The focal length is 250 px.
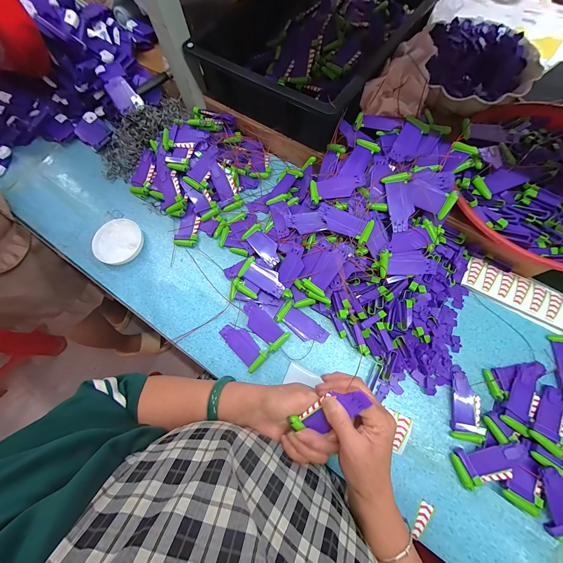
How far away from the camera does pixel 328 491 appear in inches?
10.42

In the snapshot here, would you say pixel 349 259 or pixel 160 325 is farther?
pixel 160 325

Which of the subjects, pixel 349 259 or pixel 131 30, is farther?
pixel 131 30

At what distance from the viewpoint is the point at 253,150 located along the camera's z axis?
528 millimetres

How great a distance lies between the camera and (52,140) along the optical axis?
580 millimetres

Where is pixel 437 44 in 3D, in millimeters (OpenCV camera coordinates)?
(266, -404, 426)

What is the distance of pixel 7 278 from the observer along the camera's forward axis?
53.1 centimetres

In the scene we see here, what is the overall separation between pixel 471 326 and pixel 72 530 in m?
0.524

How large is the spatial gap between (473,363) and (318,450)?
0.964 feet

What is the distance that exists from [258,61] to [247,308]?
507mm

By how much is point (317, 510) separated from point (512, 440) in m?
0.299

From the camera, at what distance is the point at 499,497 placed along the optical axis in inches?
13.34

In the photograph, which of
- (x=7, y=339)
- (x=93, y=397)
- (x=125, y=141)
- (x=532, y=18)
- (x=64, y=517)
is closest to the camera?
(x=64, y=517)

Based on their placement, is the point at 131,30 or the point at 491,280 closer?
the point at 491,280

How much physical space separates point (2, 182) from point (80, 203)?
0.208 meters

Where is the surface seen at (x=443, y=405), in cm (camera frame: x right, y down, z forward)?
(24.5, 18.7, 37.7)

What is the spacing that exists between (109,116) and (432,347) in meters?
0.799

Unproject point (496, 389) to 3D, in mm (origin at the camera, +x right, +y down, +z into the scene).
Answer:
(321, 162, 373)

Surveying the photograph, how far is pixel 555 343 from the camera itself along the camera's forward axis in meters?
0.393

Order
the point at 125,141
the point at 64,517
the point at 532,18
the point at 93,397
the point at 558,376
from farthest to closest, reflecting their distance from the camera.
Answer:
the point at 532,18, the point at 125,141, the point at 558,376, the point at 93,397, the point at 64,517

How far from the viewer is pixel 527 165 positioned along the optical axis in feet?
1.265

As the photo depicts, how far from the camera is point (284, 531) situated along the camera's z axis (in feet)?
0.712

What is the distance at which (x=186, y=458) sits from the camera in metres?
0.227
